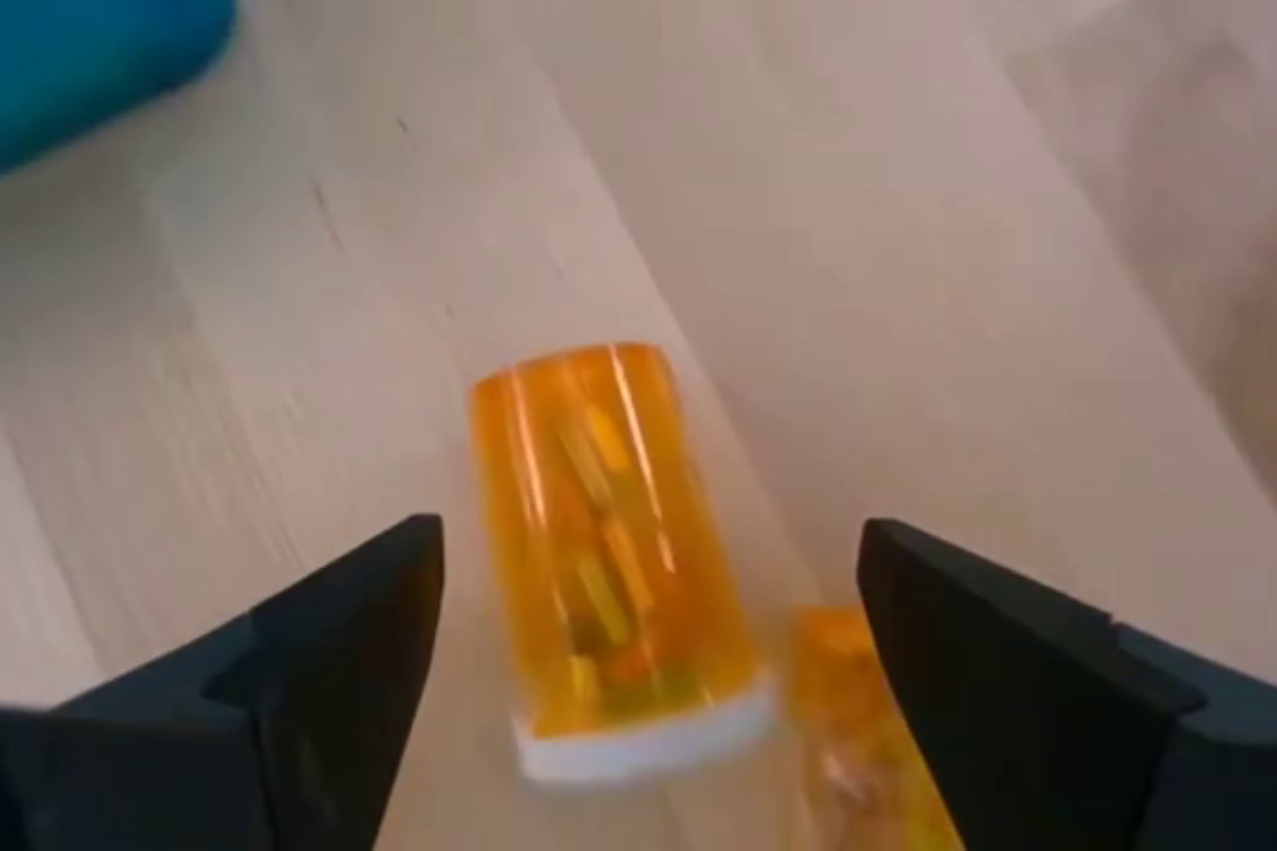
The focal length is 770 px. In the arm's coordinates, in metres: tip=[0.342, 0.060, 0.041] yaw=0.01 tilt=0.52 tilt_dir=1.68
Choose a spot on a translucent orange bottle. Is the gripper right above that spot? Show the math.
Translucent orange bottle: pixel (646, 689)
Where the gripper would land: (655, 557)
Offset right in the image ≈ -0.001 m
Offset up in the image ≈ -0.020 m
Image right, in the arm's axes = (cos(yaw), sin(yaw)) = (cos(0.01), sin(0.01)) = (1.000, 0.010)
Image up, in the arm's axes = (-sin(yaw), cos(yaw)) = (-0.010, 1.000)
Move = offset right × image right + offset up × image up = -0.001 × (1.000, 0.010) + (-0.020) × (-0.010, 1.000) = (-0.001, -0.020) m
Target = tip + move = (0.342, 0.060) + (-0.001, -0.020) = (0.341, 0.040) m
Distance to move = √((-0.001)² + (-0.020)²) = 0.02002 m
Lined up (within 0.02 m)? 0.02002 ≥ 0.02, so no
